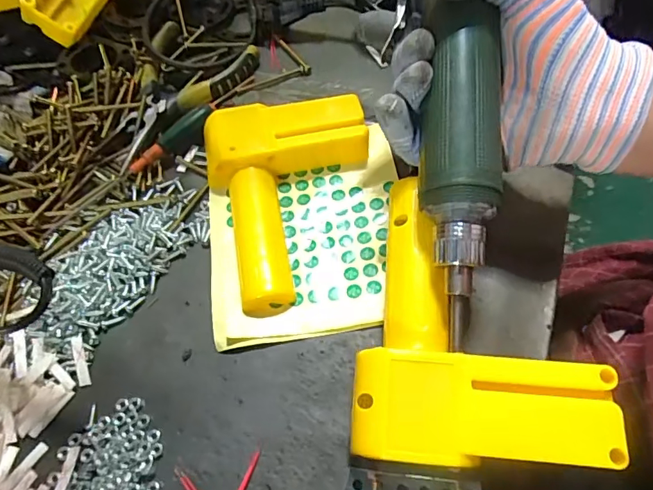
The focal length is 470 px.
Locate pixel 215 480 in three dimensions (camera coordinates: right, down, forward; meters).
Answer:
(-0.058, 0.123, 0.244)

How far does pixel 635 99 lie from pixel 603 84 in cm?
1.7

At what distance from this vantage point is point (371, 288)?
0.926 ft

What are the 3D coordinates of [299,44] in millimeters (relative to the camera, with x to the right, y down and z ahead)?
(-23, -172, 399)

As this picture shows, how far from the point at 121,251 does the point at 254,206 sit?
92 millimetres

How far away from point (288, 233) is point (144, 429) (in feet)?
0.47

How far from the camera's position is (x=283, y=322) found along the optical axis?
277mm

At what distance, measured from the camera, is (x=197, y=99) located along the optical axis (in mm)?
364

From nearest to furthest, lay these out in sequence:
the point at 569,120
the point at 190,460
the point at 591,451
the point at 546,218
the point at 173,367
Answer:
the point at 591,451 → the point at 569,120 → the point at 190,460 → the point at 173,367 → the point at 546,218

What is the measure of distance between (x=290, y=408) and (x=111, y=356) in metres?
0.11

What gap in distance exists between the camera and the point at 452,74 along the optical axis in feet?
0.75

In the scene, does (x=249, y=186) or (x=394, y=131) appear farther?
(x=249, y=186)

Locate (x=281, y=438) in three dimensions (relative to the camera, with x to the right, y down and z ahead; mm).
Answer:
(-24, 105, 252)

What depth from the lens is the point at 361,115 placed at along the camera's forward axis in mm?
328

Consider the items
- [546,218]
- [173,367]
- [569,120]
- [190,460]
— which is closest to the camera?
[569,120]

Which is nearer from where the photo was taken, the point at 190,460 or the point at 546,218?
the point at 190,460

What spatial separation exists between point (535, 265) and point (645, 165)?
0.08 meters

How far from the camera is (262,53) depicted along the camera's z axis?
399mm

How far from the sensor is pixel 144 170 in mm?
338

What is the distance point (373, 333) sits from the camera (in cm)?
27.1

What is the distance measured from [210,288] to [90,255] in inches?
3.25

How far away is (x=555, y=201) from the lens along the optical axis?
0.31 meters

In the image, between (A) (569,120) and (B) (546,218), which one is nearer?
(A) (569,120)
